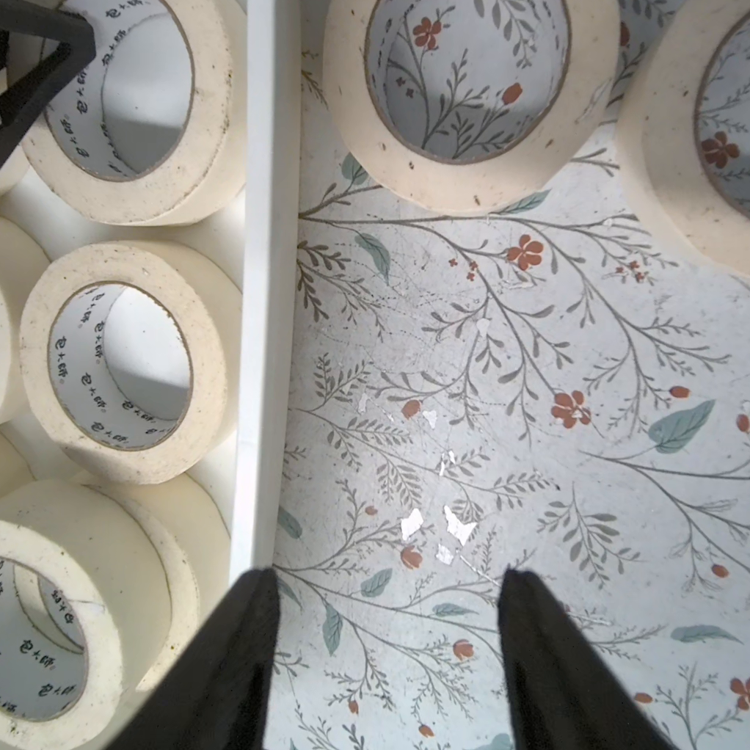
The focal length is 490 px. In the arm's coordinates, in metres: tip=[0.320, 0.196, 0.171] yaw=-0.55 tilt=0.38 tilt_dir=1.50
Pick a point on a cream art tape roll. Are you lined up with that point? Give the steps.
Cream art tape roll: at (470, 17)
Where the gripper would land: (456, 381)
Gap right in the picture ≈ 0.005 m
Gap up in the picture ≈ 0.160 m
Picture right, in the arm's axes = (cos(yaw), sin(yaw)) = (cos(-0.55), sin(-0.55)) = (0.853, -0.523)
Picture up, in the arm's axes = (-sin(yaw), cos(yaw)) = (0.523, 0.853)
Move = gap right * picture right + gap up * picture up = 0.005 * (0.853, -0.523) + 0.160 * (0.523, 0.853) = (0.088, 0.134) m
Target = tip + move = (0.320, 0.196) + (0.088, 0.134) = (0.408, 0.330) m
Length of the move = sqrt(0.088^2 + 0.134^2) = 0.160 m
Lined up (within 0.02 m)? 0.160 >= 0.02, so no
